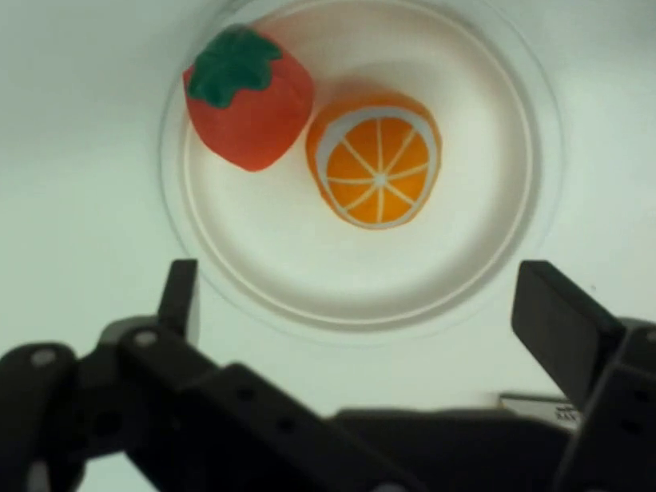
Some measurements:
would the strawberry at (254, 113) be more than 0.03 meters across Yes
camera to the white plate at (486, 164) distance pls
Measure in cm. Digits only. 26.1
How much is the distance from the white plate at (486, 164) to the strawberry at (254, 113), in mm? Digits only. 110
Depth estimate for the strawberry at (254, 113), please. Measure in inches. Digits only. 9.0
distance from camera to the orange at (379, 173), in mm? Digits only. 227
